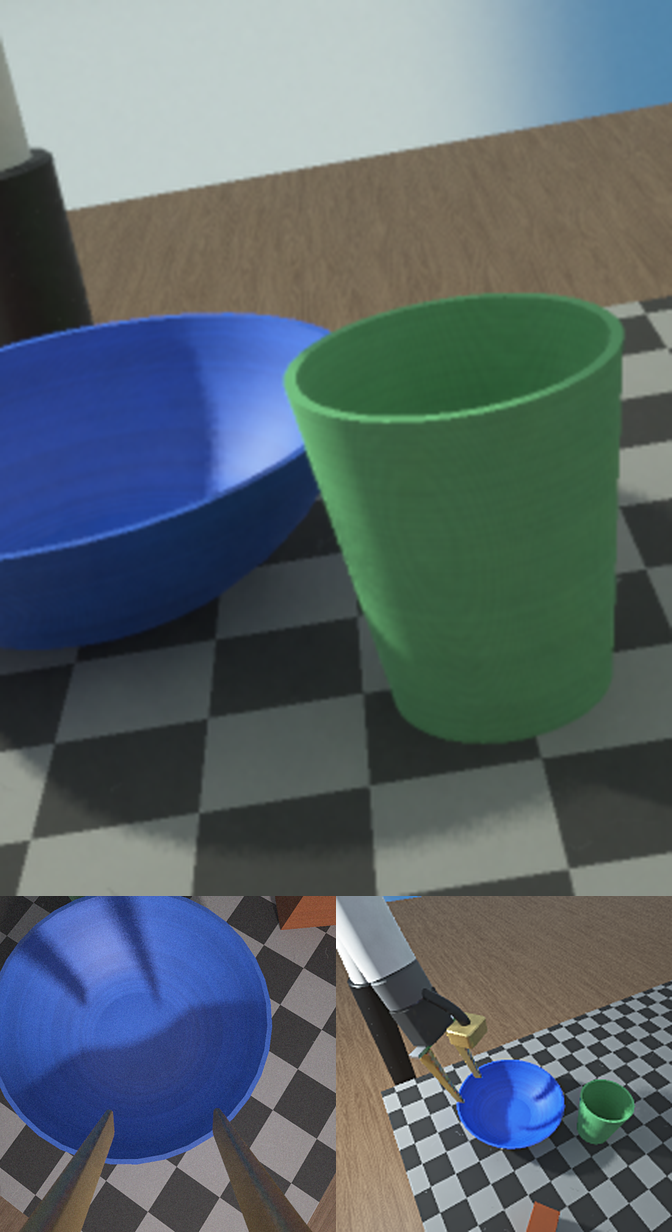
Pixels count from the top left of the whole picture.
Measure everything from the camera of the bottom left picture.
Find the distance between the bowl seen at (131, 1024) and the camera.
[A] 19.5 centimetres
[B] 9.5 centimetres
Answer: A
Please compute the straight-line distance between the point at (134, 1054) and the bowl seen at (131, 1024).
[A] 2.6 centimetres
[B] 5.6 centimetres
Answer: A
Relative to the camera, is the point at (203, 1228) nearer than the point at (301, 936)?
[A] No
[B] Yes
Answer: B
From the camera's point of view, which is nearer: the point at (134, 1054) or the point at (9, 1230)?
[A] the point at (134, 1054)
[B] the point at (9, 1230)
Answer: A
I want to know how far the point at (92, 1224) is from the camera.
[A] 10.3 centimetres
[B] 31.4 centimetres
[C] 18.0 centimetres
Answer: C
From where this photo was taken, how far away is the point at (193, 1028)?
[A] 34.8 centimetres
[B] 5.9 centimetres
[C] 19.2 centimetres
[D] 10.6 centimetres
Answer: C
